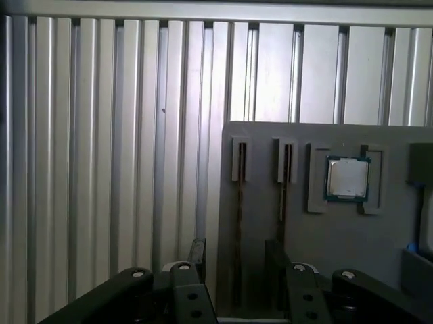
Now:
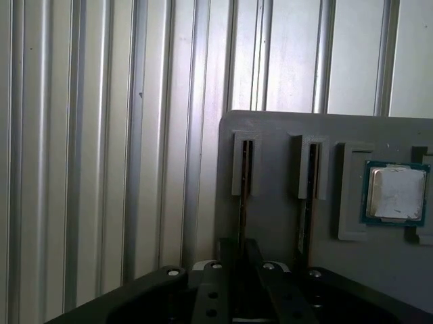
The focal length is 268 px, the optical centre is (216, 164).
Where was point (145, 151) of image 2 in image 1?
[167, 152]
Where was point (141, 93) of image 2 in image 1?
[164, 109]
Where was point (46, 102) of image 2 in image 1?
[94, 118]
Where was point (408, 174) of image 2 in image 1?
[355, 164]
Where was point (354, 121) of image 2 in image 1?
[318, 128]
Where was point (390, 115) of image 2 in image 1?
[344, 122]
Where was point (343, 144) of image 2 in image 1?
[309, 144]
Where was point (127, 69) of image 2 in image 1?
[153, 92]
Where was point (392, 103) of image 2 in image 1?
[346, 113]
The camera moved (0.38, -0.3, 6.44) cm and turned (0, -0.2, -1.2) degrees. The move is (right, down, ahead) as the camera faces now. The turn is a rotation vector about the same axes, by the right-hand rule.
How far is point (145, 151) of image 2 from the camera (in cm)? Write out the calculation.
Same point in image 1: (167, 152)
Lens distortion: small
With the camera's turn undone = (167, 152) rotated by (0, 0.2, 1.2) degrees = (168, 151)
Shift in x = 168 − 145 = 23 px
Pixels from centre = 168 − 216 = -48 px
Depth = (focal length × move right − pixels from centre × move ahead) / shift = (268 × 0.38 − (-48) × 6.44) / 23 = (101.84 − (-309.12)) / 23 = 410.96 / 23 = 17.9 cm
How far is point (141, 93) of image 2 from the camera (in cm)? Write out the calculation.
Same point in image 1: (164, 109)
Lens distortion: small
With the camera's turn undone = (164, 109) rotated by (0, 0.2, 1.2) degrees = (166, 108)
Shift in x = 166 − 141 = 25 px
Pixels from centre = 166 − 216 = -50 px
Depth = (focal length × move right − pixels from centre × move ahead) / shift = (268 × 0.38 − (-50) × 6.44) / 25 = (101.84 − (-322)) / 25 = 423.84 / 25 = 17.0 cm
